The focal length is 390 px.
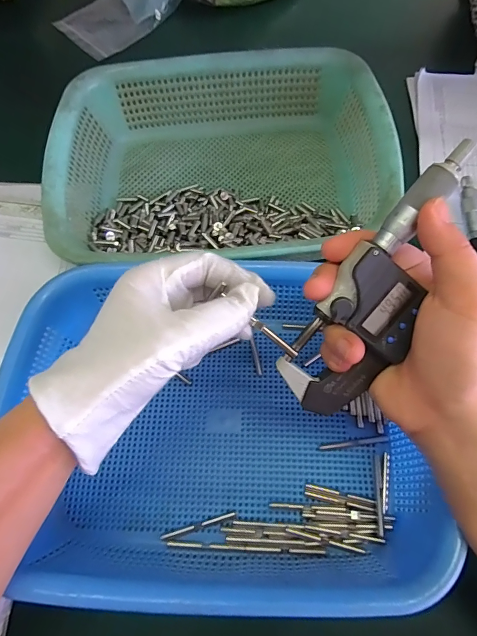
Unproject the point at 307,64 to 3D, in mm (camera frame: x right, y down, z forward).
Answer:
(68, -251, 370)

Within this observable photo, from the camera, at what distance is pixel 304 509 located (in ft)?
0.92

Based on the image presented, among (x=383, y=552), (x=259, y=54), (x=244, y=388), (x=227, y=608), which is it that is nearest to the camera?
(x=227, y=608)

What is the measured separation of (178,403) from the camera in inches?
12.39

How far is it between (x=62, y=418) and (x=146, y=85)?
13.63 inches

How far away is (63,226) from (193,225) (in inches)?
4.39

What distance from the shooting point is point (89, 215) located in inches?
14.63

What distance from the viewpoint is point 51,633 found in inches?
10.89

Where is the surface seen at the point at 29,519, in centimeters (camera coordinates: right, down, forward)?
(-10.4, 10.0, 20.0)

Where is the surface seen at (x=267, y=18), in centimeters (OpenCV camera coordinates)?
(4.4, -45.3, 56.5)

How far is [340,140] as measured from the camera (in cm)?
41.6

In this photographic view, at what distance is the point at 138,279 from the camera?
204 millimetres

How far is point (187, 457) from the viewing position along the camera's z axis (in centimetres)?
30.3

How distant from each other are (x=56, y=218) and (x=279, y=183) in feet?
0.71

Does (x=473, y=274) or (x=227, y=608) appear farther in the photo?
(x=227, y=608)

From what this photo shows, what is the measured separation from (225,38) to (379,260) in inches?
21.58

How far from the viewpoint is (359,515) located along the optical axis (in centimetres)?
27.4

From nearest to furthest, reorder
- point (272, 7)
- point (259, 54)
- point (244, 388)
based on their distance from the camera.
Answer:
point (244, 388)
point (259, 54)
point (272, 7)

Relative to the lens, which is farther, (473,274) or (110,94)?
(110,94)

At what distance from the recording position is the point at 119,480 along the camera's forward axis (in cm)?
29.8

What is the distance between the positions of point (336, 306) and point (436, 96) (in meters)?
0.40

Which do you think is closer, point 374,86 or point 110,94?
point 374,86

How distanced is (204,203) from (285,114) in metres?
0.14
